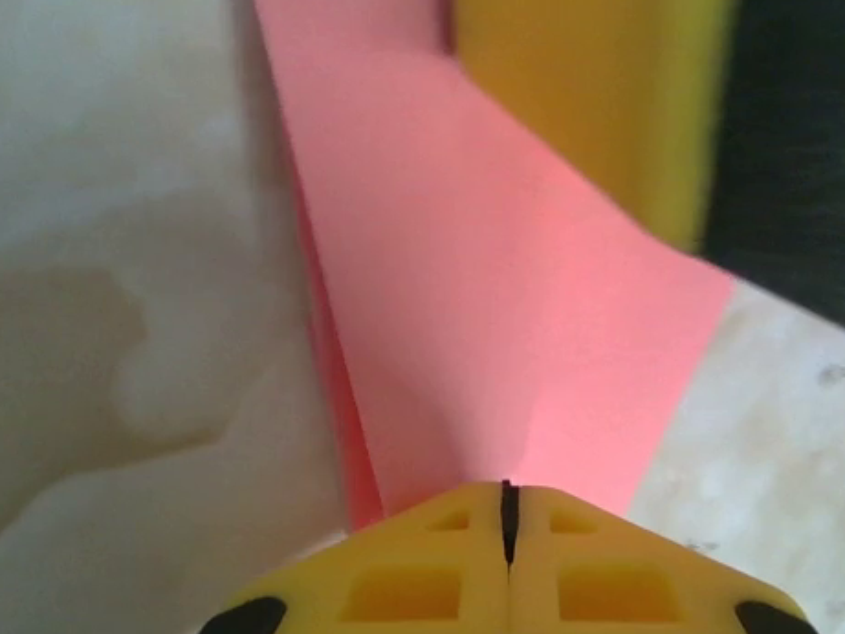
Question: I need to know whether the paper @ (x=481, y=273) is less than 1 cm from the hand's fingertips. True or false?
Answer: False

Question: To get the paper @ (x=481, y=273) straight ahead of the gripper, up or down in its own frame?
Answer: Up

